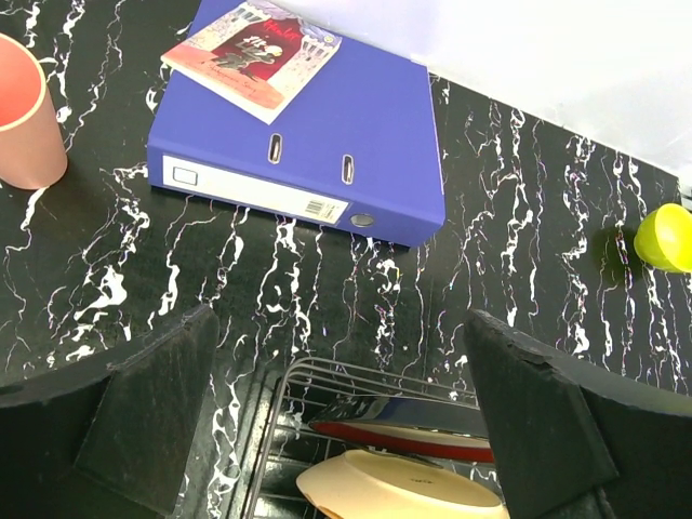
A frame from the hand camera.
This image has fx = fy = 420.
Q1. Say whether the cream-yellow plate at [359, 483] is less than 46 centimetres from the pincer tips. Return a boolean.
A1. true

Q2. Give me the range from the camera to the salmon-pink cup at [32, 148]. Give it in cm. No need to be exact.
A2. about 34 centimetres

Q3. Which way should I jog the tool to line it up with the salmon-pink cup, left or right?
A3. left

